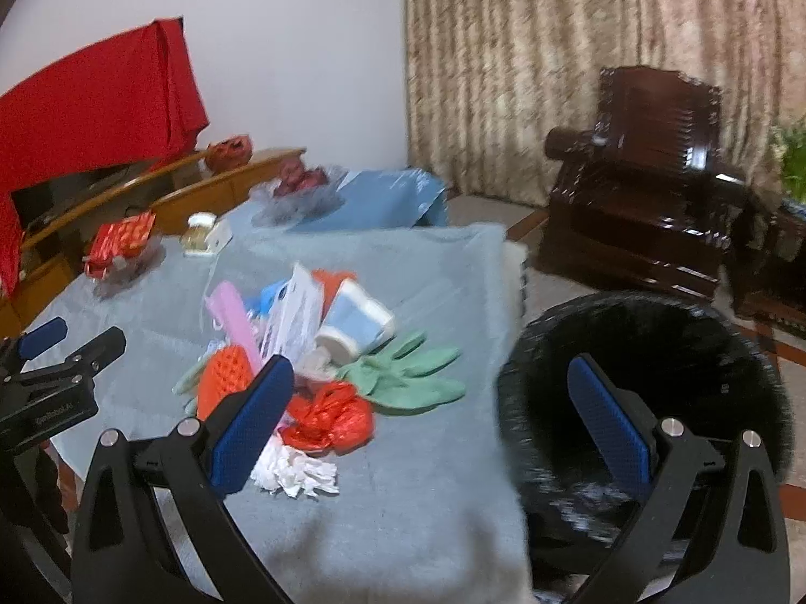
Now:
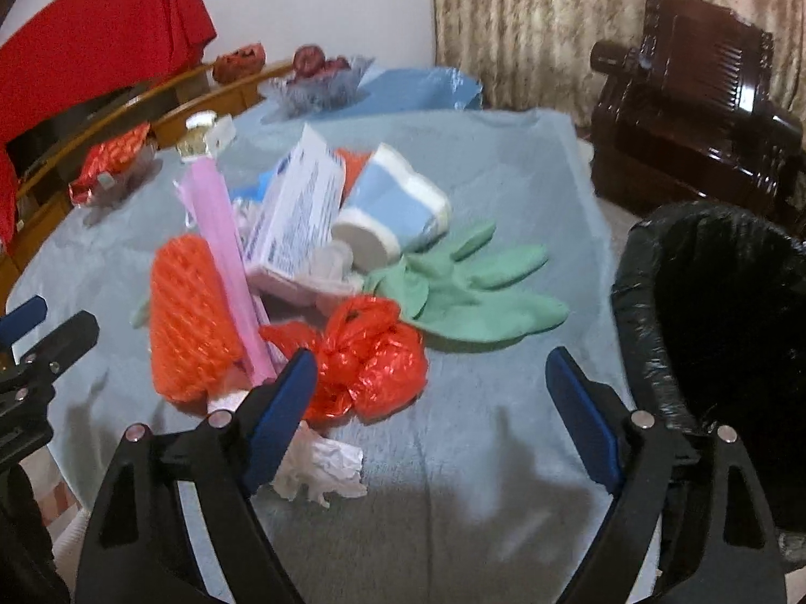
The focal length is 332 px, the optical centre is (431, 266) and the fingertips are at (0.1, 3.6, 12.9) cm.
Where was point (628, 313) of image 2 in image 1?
[504, 388]
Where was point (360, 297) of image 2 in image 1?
[334, 382]
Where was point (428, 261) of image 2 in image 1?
[377, 359]
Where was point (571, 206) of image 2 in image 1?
[481, 314]
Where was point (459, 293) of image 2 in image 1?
[395, 379]
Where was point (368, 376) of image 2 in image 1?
[338, 425]
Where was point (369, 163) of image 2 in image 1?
[339, 292]
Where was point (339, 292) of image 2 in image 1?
[322, 378]
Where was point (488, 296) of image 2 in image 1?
[413, 381]
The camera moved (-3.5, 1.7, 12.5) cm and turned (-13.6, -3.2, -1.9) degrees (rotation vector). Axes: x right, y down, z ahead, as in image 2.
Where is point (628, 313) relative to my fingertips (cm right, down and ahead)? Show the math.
In image 1: (504, 388)
Lens distortion: too large to triangulate
Depth by eye ≈ 16.5 cm
Right of the camera ≈ 11.3 cm
Down from the camera ≈ 2.7 cm
From the fingertips = (right, down, depth) - fingertips = (11.3, 2.7, 16.5) - (0.1, 3.6, 12.9) = (11.2, -0.9, 3.6) cm
If I closed now, would that point be between the fingertips? no
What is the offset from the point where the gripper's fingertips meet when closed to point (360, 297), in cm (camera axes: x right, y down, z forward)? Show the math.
In image 1: (334, 382)
Lens distortion: small
With the camera's turn undone = (334, 382) rotated by (13.6, 3.2, 1.9) degrees = (356, 295)
Parallax in x = 356 - 360 = -4 px, too small to triangulate
Depth by eye ≈ 17.0 cm
Right of the camera = (x - centre x) * depth / focal length = (360 - 431) * 17.0 / 332 = -3.6 cm
Down from the camera = (y - centre y) * depth / focal length = (297 - 266) * 17.0 / 332 = 1.6 cm
From the fingertips = (right, down, depth) - fingertips = (-3.6, 1.6, 17.0) - (0.1, 3.6, 12.9) = (-3.7, -2.0, 4.1) cm
If I closed now, would that point be between the fingertips? no
